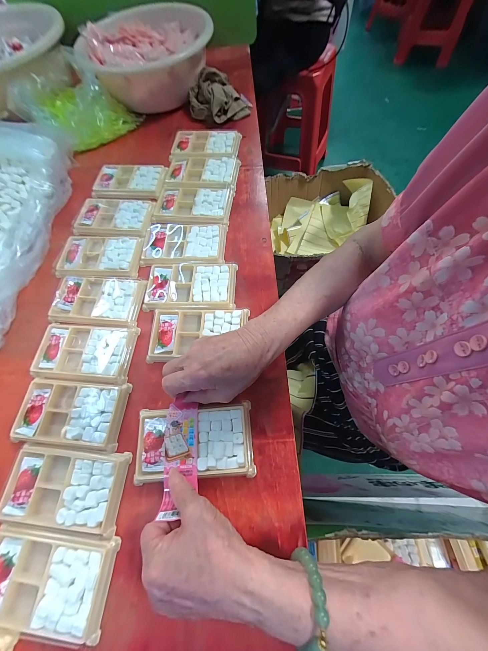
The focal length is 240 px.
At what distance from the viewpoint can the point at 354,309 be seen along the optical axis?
0.990 feet

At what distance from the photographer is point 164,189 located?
0.443m

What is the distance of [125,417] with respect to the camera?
307 mm

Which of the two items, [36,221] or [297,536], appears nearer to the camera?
[297,536]

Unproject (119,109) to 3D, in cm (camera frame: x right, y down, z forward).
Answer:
(-25.9, -45.0, 49.8)

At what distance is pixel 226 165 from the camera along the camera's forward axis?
447 mm

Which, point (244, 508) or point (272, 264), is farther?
point (272, 264)

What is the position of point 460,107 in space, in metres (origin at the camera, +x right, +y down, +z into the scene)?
(1.521, -1.532, 1.685)

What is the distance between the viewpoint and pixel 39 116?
457 millimetres

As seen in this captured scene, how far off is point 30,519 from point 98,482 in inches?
3.03

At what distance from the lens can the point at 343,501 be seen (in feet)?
1.770

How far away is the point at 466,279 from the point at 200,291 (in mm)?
294

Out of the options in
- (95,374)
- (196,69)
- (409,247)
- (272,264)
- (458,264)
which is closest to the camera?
(458,264)

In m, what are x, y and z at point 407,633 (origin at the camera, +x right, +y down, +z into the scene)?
(0.113, 0.213, 0.166)

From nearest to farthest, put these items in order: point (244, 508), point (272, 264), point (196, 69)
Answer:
point (244, 508), point (272, 264), point (196, 69)

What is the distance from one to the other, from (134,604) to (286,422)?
0.232m

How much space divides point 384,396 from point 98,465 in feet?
1.137

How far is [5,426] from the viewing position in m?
0.313

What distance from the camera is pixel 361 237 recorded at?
1.002 ft

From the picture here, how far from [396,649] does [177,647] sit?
0.640 feet

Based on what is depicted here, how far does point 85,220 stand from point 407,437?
0.574 metres

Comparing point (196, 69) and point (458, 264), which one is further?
point (196, 69)

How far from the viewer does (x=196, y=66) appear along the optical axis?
1.574 ft
